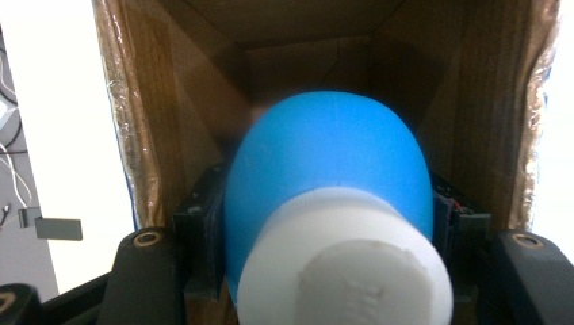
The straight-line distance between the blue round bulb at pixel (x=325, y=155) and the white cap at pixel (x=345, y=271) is 2.7 centimetres.
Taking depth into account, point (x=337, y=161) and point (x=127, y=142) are 4.6 centimetres apart.
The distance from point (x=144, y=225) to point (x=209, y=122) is 5.2 centimetres.
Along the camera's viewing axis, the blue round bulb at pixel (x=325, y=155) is 6.9 centimetres out.
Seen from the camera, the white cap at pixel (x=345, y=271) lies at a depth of 5.2 centimetres.
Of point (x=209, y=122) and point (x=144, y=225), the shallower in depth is point (x=144, y=225).
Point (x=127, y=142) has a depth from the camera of 6.1 centimetres.
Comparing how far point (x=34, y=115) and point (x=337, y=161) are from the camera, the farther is point (x=34, y=115).
